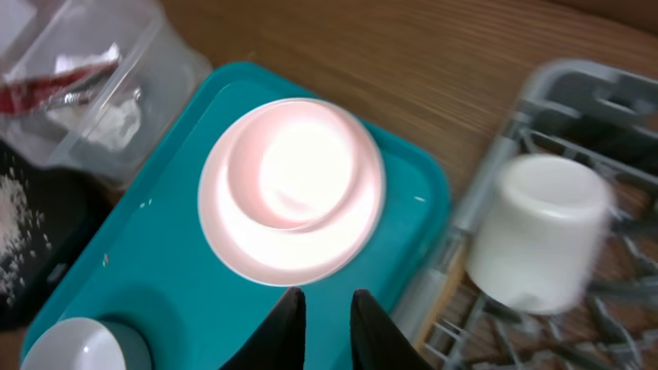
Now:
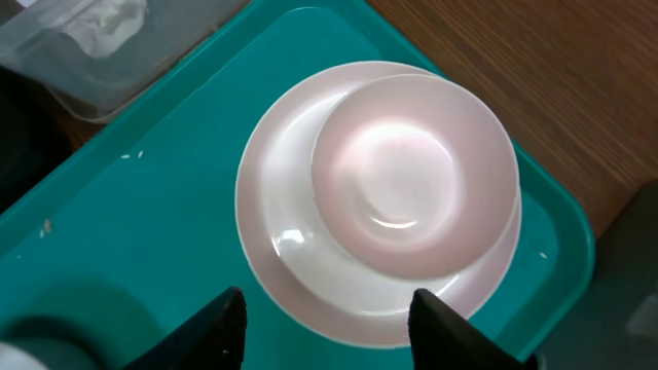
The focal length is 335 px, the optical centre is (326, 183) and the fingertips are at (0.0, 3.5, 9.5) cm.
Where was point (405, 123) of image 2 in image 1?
[283, 139]
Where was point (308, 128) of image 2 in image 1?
[227, 172]
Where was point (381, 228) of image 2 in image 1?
[298, 209]
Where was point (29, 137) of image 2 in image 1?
[88, 206]
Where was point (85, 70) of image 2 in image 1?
[114, 159]
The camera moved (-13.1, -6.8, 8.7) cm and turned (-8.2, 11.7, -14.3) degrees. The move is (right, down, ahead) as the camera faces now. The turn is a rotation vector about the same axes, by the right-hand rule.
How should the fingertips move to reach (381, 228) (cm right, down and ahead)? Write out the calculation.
Match in image 1: (298, 209)
Lens distortion: small
Without the rotation = (298, 209) rotated by (8.2, -11.7, 14.3) degrees = (228, 145)
Shift in x = 228 - 381 = -153 px
Pixels from centre = 228 - 326 = -98 px
Depth = (focal length · move right - pixels from centre · move ahead) / shift = (335 · (-13.1) - (-98) · 8.7) / (-153) = (-4388.5 - (-852.6)) / (-153) = -3535.9 / (-153) = 23.1 cm
Right of the camera = (x - centre x) · depth / focal length = (381 - 326) · 23.1 / 335 = 3.8 cm
Down from the camera = (y - centre y) · depth / focal length = (228 - 183) · 23.1 / 335 = 3.1 cm
Offset = (right, down, depth) - fingertips = (3.8, 3.1, 23.1) - (0.0, 3.5, 9.5) = (3.8, -0.4, 13.6) cm
Between the fingers? no
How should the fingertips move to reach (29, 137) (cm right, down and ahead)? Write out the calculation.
Match in image 1: (88, 206)
Lens distortion: small
Without the rotation = (88, 206) rotated by (8.2, -11.7, 14.3) degrees = (-30, 76)
Shift in y = 76 - 137 = -61 px
Pixels from centre = 76 - 183 = -107 px
Depth = (focal length · move down - pixels from centre · move ahead) / shift = (335 · (-6.8) - (-107) · 8.7) / (-61) = (-2278 - (-930.9)) / (-61) = -1347.1 / (-61) = 22.1 cm
Right of the camera ≈ -19.9 cm
Down from the camera ≈ -3.1 cm
Offset = (right, down, depth) - fingertips = (-19.9, -3.1, 22.1) - (0.0, 3.5, 9.5) = (-19.9, -6.6, 12.6) cm
Between the fingers? no
